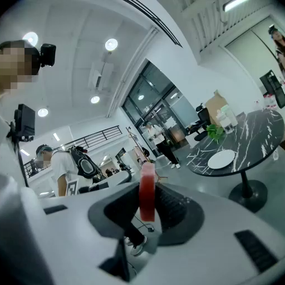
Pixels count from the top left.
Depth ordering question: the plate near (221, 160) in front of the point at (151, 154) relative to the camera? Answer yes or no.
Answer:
Yes.
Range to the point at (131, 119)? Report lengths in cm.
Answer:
The depth is 537.3 cm.
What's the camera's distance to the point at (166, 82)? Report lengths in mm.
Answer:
3221 mm from the camera.
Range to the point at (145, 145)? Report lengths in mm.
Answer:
Approximately 5059 mm.
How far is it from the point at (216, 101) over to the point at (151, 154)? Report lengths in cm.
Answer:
It's about 409.4 cm.
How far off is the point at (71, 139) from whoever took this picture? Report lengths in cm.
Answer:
402.5 cm, roughly.
